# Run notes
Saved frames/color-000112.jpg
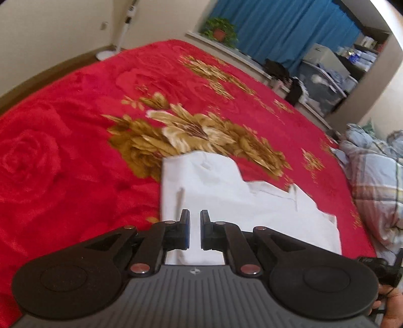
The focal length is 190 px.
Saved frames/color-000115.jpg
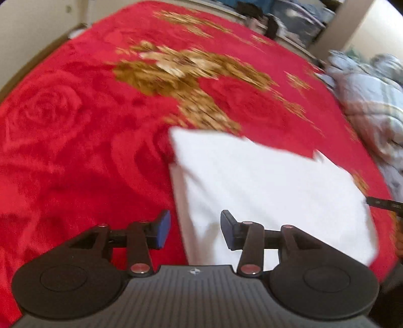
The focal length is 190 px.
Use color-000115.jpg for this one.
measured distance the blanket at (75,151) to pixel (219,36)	82.7cm
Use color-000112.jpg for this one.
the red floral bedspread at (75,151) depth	23.5cm
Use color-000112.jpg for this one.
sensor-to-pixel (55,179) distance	19.3cm
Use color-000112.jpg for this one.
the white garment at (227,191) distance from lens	30.5cm
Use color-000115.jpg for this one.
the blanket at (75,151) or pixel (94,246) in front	pixel (94,246)
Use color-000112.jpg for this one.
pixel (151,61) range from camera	60.5cm
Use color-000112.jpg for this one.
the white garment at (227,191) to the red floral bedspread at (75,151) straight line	24.6cm
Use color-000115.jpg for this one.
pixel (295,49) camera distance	163.3cm
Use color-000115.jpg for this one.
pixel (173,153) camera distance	25.3cm
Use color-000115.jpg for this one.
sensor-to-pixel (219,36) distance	71.4cm
